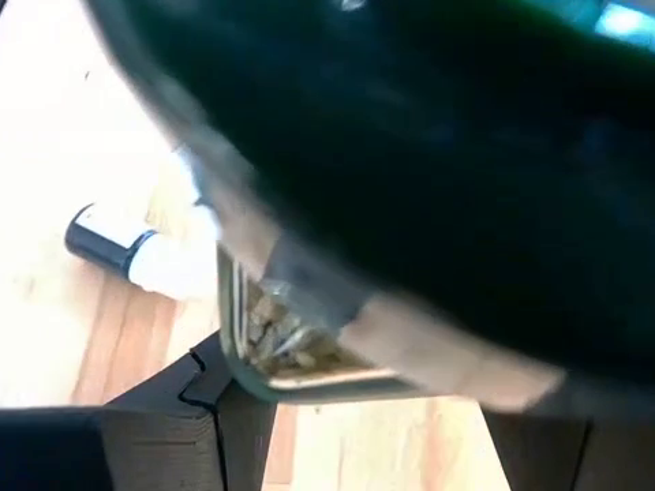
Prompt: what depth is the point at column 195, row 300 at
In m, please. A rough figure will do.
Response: 0.15

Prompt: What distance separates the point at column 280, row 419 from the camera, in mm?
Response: 141

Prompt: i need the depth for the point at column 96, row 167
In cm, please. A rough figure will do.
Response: 17

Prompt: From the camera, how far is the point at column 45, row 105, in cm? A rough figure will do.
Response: 18

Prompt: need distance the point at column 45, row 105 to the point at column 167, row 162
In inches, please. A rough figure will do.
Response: 2

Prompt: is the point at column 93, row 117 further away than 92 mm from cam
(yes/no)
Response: yes

